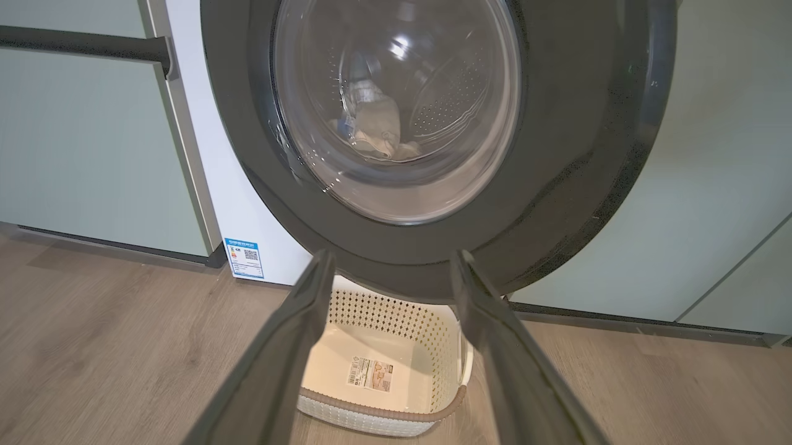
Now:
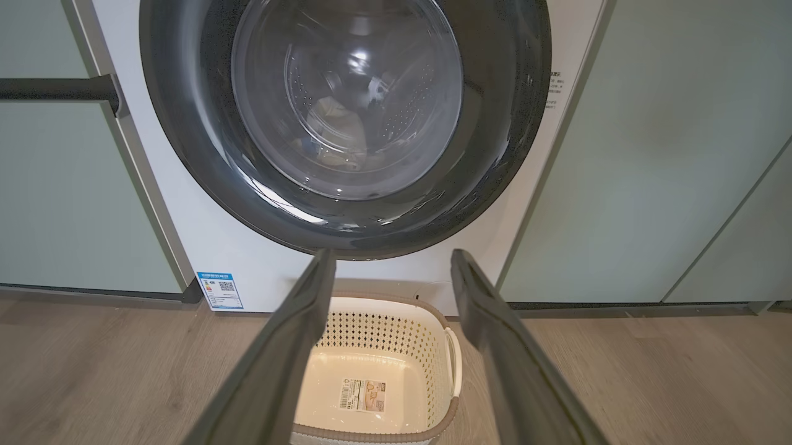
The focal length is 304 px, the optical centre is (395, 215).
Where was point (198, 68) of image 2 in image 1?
[253, 40]
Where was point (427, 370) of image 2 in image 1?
[435, 358]
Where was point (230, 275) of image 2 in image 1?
[256, 245]
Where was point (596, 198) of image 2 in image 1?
[626, 210]
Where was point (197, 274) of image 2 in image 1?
[224, 240]
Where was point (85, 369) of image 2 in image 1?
[110, 317]
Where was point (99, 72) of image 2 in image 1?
[155, 33]
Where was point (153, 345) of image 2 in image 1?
[175, 303]
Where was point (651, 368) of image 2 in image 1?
[656, 386]
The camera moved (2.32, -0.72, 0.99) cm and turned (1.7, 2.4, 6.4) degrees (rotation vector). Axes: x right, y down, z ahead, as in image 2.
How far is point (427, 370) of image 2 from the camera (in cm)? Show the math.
In image 1: (435, 358)
Lens distortion: small
Without the rotation = (435, 358) rotated by (-1.7, -2.4, -6.4) degrees = (439, 364)
Shift in x = 439 - 427 = 12 px
Pixels from centre = 439 - 395 = 44 px
Depth = (focal length · move right - pixels from centre · move ahead) / shift = (304 · 2.32 - 44 · 0.99) / 12 = (705.28 - 43.56) / 12 = 661.72 / 12 = 55.1 cm
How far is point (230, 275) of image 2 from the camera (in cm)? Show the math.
In image 1: (256, 245)
Lens distortion: small
Without the rotation = (256, 245) rotated by (-1.7, -2.4, -6.4) degrees = (245, 271)
Shift in x = 245 - 230 = 15 px
Pixels from centre = 245 - 395 = -150 px
Depth = (focal length · move right - pixels from centre · move ahead) / shift = (304 · 2.32 - (-150) · 0.99) / 15 = (705.28 - (-148.5)) / 15 = 853.78 / 15 = 56.9 cm
